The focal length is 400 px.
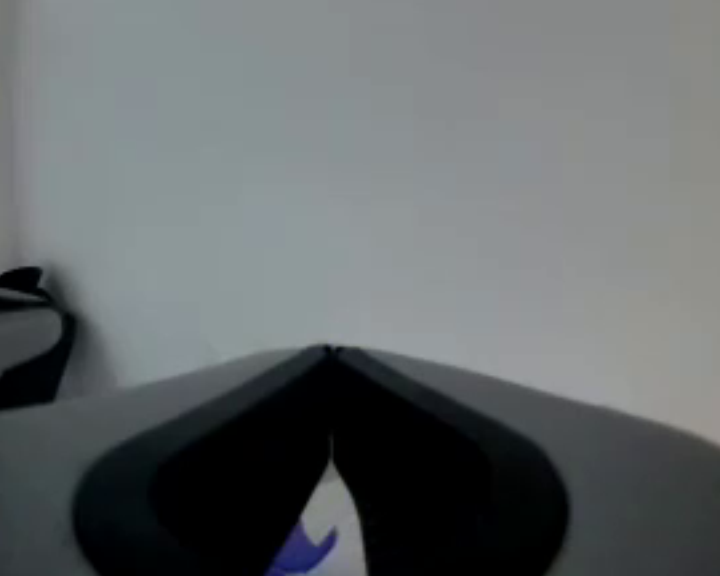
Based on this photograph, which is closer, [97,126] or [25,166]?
[97,126]

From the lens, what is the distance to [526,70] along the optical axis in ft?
1.558

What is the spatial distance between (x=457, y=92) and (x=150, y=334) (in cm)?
87.6

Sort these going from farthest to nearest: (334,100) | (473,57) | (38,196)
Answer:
(38,196) > (334,100) > (473,57)

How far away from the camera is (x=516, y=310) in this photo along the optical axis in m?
0.585

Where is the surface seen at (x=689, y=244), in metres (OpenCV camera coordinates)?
(0.436, -0.029, 0.463)

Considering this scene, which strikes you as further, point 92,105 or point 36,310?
point 92,105

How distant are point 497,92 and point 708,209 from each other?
32.8cm

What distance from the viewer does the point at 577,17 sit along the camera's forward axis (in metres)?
0.423

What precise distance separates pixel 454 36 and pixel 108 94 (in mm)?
873

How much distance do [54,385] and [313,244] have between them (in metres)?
0.907

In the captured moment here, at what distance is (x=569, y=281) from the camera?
542mm

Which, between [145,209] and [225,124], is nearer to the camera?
[225,124]

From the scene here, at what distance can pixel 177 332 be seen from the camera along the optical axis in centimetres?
90.3

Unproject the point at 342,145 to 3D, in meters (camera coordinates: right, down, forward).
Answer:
(-0.027, -0.226, 0.616)

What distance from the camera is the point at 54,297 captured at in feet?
3.719

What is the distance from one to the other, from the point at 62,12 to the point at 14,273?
2.819 ft

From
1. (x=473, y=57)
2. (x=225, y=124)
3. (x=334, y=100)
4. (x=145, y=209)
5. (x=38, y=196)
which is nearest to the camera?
(x=473, y=57)

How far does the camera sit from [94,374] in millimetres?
1116

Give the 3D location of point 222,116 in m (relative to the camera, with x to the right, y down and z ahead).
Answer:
(-0.268, -0.321, 0.697)

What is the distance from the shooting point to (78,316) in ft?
3.556

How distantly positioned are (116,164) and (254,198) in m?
0.461

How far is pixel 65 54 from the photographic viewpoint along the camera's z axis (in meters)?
0.888
